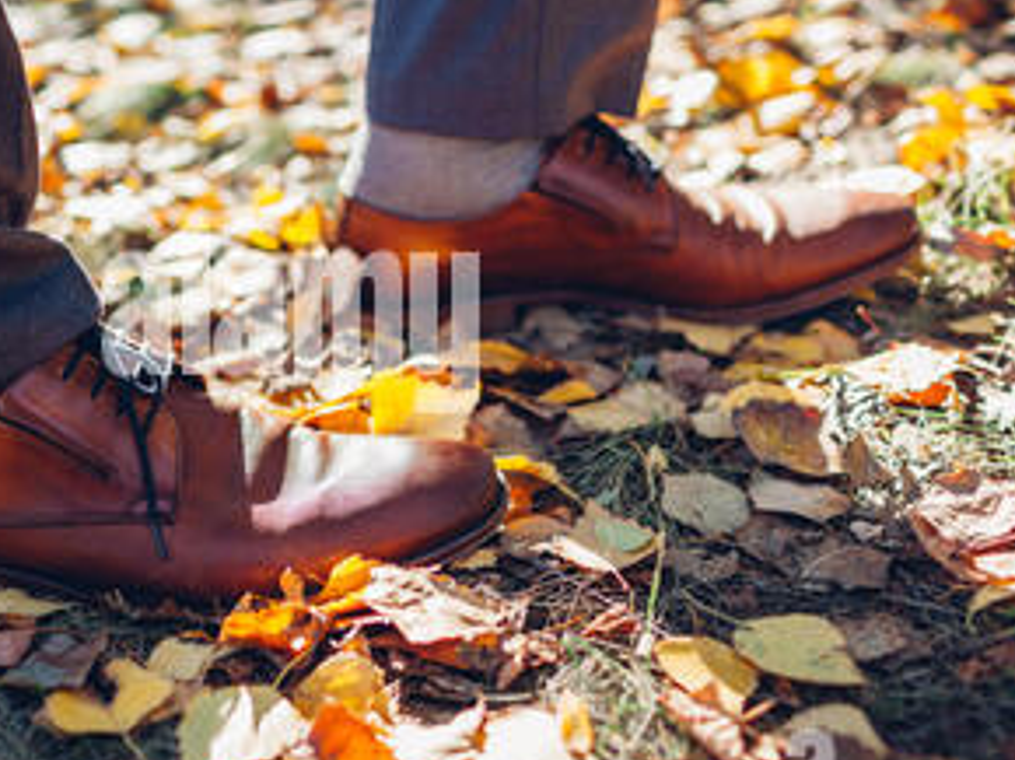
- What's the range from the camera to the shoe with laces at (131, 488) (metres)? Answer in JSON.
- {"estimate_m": 0.628}
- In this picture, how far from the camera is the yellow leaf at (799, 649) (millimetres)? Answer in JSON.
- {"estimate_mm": 583}
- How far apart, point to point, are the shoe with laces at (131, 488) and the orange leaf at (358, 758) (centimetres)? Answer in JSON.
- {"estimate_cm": 15.1}
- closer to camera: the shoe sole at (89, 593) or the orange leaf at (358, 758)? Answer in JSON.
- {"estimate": "orange leaf"}
